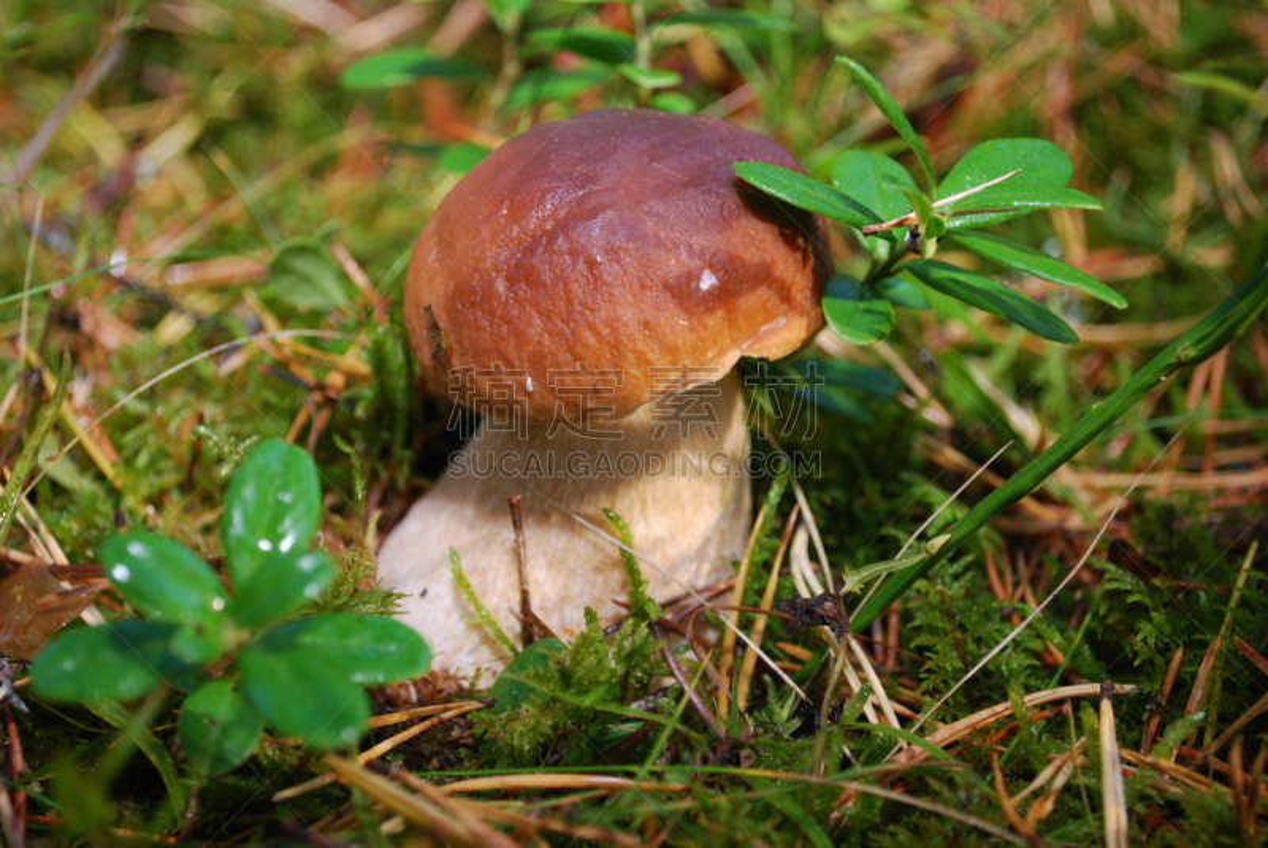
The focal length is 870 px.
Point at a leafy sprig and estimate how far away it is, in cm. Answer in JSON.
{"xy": [238, 626], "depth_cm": 8.7}
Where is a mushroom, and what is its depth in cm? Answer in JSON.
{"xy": [598, 366], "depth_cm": 11.1}
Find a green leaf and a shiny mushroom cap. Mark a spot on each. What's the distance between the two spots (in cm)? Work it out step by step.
Green leaf: at (354, 645), depth ≈ 9.1 cm
Shiny mushroom cap: at (612, 265), depth ≈ 11.0 cm
Difference in the image plane ≈ 5.1 cm
Depth difference = 11.0 - 9.1 = 1.9 cm
Total distance = √(difference in the image plane² + depth difference²) = √(5.1² + 1.9²) = 5.4 cm
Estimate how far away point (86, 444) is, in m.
0.16
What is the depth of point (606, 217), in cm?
11.1
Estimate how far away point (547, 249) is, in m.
0.11
